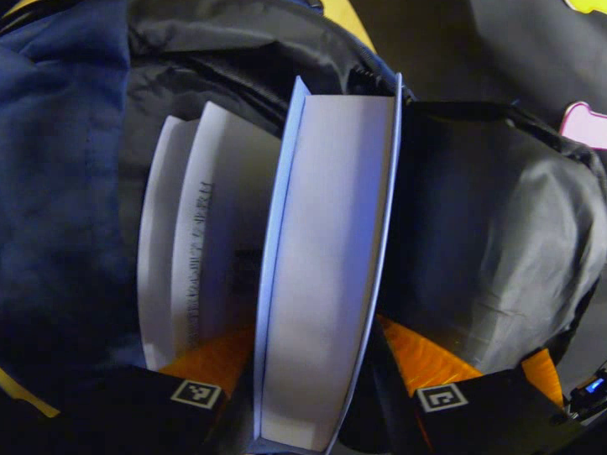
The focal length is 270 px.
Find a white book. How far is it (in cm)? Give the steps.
Location: (338, 265)
Endpoints: (263, 258), (379, 275)
Apparent span = sqrt((379 - 263)**2 + (275 - 258)**2) = 117 px
Real span ~ 3.9 cm
Distance from the camera = focal length * real span / apparent span = 270 * 3.9 / 117 = 9.0 cm
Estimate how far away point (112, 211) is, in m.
0.091
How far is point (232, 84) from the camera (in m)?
0.127
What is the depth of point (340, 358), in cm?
8.0
